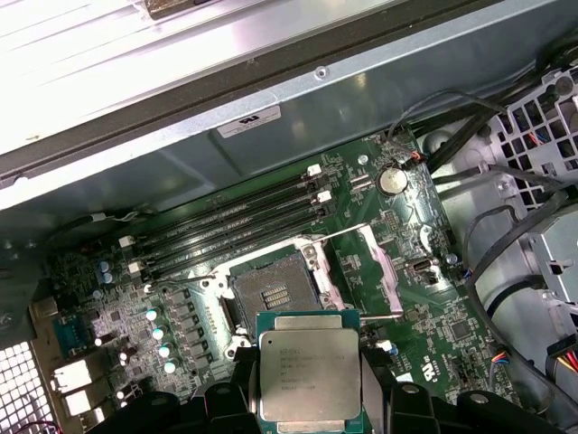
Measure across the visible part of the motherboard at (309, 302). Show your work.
Actual span ≈ 28.3 cm
Edge pixels: (107, 372), (457, 252)
Span in pixels = √((457 - 107)² + (372 - 252)²) = 370 px
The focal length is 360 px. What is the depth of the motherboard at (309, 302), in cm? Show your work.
Depth = focal length × actual span / span in pixels = 360 × 28.3 / 370 = 27.5 cm
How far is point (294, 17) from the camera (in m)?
0.300
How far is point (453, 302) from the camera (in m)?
0.269
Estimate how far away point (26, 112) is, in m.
0.301
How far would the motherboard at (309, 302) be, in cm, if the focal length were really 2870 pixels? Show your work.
Depth = focal length × actual span / span in pixels = 2870 × 28.3 / 370 = 219.5 cm
